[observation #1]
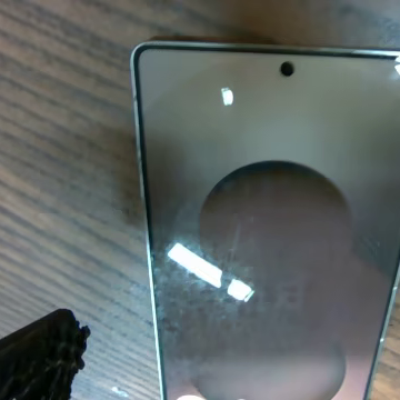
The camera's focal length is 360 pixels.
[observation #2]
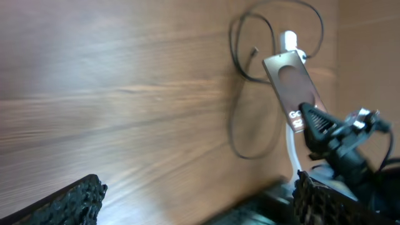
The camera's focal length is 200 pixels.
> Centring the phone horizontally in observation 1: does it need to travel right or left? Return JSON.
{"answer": "left"}
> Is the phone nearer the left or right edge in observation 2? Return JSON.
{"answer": "right"}
